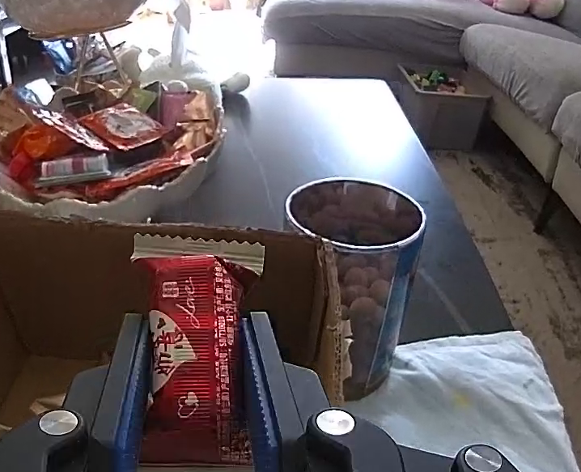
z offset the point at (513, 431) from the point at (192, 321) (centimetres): 23
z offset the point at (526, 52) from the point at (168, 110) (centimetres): 75
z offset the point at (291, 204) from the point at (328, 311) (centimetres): 9
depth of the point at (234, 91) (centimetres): 90
